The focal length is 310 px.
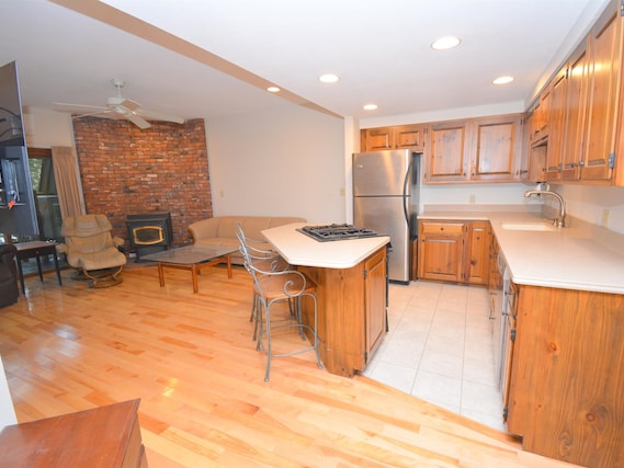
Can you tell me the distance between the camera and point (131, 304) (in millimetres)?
3769

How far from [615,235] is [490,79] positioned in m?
1.66

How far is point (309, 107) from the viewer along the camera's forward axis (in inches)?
189

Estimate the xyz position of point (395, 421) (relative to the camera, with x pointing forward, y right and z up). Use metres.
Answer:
(1.75, 0.48, -1.07)

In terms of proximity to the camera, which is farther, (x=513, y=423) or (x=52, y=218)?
(x=52, y=218)

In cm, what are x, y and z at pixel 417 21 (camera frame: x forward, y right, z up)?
(168, 58, 117)

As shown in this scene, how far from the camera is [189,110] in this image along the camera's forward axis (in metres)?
5.16

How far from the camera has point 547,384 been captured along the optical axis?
141 centimetres

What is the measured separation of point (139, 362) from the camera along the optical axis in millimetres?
2505

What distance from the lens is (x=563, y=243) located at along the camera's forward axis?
201cm

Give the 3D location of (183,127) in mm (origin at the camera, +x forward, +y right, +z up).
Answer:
(5961, -2416, 2013)

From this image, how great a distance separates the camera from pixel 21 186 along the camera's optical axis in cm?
153

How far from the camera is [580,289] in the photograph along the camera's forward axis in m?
1.29

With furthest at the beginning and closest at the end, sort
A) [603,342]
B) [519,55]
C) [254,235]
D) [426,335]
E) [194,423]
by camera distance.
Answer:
[254,235] → [426,335] → [519,55] → [194,423] → [603,342]

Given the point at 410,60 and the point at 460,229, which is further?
the point at 460,229

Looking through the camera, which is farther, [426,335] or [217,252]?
[217,252]

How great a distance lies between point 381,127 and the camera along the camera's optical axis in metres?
4.18

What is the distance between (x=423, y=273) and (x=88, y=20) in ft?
13.3

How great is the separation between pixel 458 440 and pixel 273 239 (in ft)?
5.85

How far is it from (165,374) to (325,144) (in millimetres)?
3699

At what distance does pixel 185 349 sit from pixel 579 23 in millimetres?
3496

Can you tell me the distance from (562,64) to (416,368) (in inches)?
91.0

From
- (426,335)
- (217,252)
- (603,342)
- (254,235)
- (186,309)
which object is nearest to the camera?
(603,342)
